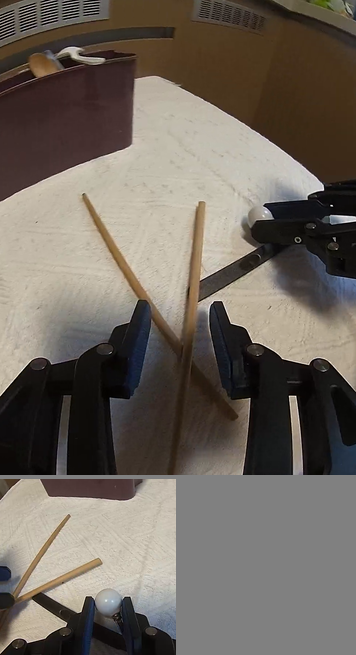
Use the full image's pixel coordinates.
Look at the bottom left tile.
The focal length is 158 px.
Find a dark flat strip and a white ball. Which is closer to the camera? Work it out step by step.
Dark flat strip: at (53, 604), depth ≈ 14.1 cm
White ball: at (108, 599), depth ≈ 11.6 cm
Comparison: 11.6 < 14.1
Answer: white ball
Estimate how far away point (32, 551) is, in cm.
19.8
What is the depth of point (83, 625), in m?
0.086
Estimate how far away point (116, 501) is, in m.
0.225
